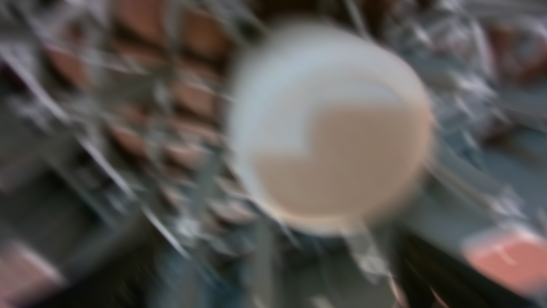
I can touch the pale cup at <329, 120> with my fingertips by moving 17 millimetres to the right, 46 millimetres up and 7 millimetres forward.
